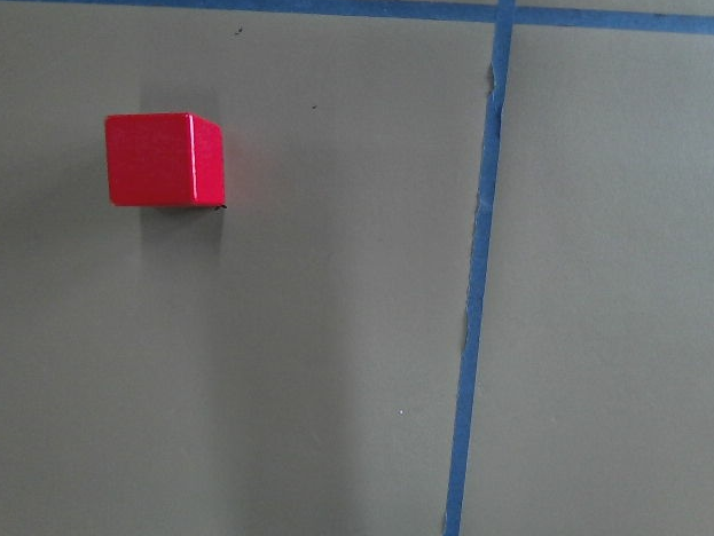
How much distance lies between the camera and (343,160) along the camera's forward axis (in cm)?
32.7

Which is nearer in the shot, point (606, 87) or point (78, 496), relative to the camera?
point (606, 87)

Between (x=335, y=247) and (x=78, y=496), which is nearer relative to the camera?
(x=335, y=247)

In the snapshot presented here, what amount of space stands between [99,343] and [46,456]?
0.298ft

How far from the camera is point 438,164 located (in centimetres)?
32.2

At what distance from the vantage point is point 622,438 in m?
0.331

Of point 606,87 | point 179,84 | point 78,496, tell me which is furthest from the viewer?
point 78,496

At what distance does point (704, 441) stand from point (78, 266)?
41.4cm

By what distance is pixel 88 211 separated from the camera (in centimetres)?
34.4

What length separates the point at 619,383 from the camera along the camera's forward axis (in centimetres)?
32.8

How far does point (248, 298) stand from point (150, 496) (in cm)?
15.4

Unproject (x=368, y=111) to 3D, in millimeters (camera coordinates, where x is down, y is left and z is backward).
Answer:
(-95, -7, -322)

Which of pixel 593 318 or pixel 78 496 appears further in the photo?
pixel 78 496

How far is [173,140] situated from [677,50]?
29.0 centimetres

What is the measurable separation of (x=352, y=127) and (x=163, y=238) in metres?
0.140

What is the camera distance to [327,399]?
1.126ft

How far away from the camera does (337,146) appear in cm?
32.6

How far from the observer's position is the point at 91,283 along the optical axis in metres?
0.349

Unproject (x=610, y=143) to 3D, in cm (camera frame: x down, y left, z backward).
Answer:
(-7.4, -15.0, -31.3)

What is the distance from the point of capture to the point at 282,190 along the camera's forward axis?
332mm

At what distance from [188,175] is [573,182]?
223mm

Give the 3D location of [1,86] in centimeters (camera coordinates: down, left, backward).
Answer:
(-11.7, 22.9, -33.9)

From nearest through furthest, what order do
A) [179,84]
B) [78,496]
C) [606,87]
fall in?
[606,87], [179,84], [78,496]
